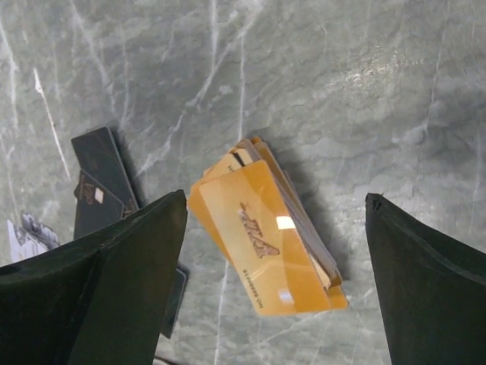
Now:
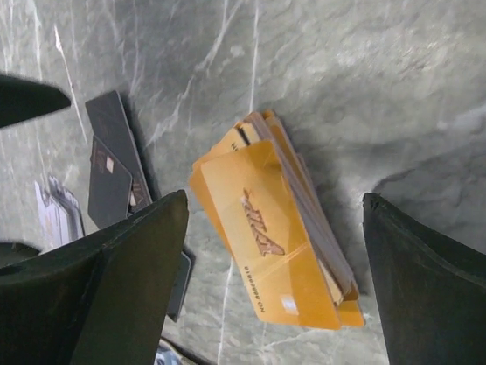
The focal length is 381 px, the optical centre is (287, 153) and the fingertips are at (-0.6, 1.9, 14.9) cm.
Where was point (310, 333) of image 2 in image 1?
[301, 322]
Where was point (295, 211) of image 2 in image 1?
[287, 217]
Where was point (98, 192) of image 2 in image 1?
[85, 223]
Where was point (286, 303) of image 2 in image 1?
[282, 295]
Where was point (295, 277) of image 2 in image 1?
[289, 271]
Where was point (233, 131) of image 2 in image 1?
[229, 156]
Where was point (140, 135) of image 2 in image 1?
[130, 165]
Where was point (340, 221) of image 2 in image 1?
[321, 221]
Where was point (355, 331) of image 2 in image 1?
[340, 312]
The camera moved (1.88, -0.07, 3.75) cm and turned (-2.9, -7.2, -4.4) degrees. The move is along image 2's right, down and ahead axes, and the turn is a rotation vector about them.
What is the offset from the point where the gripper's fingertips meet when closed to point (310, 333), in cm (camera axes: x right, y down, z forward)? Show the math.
In image 1: (301, 322)
Lens distortion: small
With the camera's turn undone = (301, 322) rotated by (2.9, 7.2, 4.4) degrees = (336, 303)
Disparity in y = 303 - 333 = -30 px
Pixels from centre = 303 - 153 = 150 px
Depth = (focal length * move down - pixels from centre * move ahead) / disparity = (381 * (-0.07) - 150 * 3.75) / (-30) = (-26.67 - 562.5) / (-30) = -589.17 / (-30) = 19.6 cm
Right of the camera = (x - centre x) * depth / focal length = (310 - 287) * 19.6 / 381 = 1.2 cm
Down from the camera = (y - centre y) * depth / focal length = (333 - 153) * 19.6 / 381 = 9.3 cm
From the fingertips = (right, down, depth) - fingertips = (1.2, 9.3, 19.6) - (-0.6, 1.9, 14.9) = (1.8, 7.4, 4.7) cm
Is that point where the fingertips would close? no
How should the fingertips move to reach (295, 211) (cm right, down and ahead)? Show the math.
In image 1: (287, 217)
Lens distortion: small
With the camera's turn undone = (287, 217) rotated by (2.9, 7.2, 4.4) degrees = (331, 199)
Disparity in x = 331 - 295 = 36 px
Pixels from centre = 331 - 287 = 44 px
Depth = (focal length * move right - pixels from centre * move ahead) / disparity = (381 * 1.88 - 44 * 3.75) / 36 = (716.28 - 165) / 36 = 551.28 / 36 = 15.3 cm
Right of the camera = (x - centre x) * depth / focal length = (295 - 287) * 15.3 / 381 = 0.3 cm
Down from the camera = (y - centre y) * depth / focal length = (211 - 153) * 15.3 / 381 = 2.3 cm
From the fingertips = (right, down, depth) - fingertips = (0.3, 2.3, 15.3) - (-0.6, 1.9, 14.9) = (0.9, 0.4, 0.4) cm
Is that point where the fingertips would close? yes
